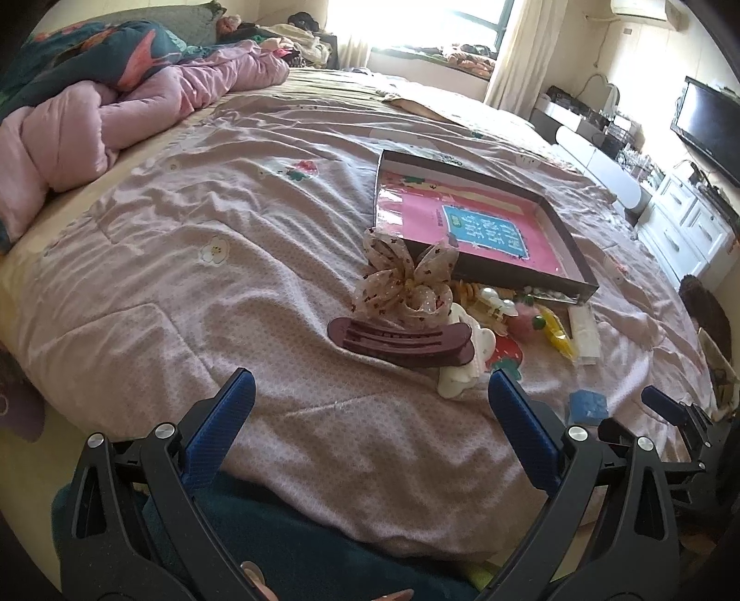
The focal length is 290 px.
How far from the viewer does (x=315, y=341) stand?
205 mm

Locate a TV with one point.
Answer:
(708, 125)

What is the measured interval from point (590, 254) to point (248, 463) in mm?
542

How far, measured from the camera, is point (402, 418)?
0.181 metres

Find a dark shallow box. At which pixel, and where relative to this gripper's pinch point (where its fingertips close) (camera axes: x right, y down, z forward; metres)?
[571,245], offset (0.305, -0.110, 0.216)

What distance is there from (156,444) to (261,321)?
15.4 centimetres

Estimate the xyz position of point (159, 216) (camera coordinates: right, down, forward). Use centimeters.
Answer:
(-26.0, -9.8, 27.4)

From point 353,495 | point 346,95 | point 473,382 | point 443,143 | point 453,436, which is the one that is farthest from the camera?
point 346,95

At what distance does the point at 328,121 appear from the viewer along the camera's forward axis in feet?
1.839

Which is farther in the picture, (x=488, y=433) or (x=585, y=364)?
(x=585, y=364)

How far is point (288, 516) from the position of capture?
0.443 feet

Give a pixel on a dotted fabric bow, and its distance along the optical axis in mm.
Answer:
[405, 282], 246 mm

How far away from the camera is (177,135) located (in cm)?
46.9

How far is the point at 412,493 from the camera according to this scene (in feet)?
0.515

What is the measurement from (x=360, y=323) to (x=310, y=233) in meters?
0.125

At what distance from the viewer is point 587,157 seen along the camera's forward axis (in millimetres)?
1387

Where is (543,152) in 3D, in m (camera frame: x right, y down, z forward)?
(0.675, -0.553, 0.852)

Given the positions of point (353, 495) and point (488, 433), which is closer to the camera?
point (353, 495)

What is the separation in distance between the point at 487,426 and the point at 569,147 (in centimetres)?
237.2

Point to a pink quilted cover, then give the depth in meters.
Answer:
(185, 277), 0.221 meters

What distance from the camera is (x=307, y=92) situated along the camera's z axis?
812 millimetres
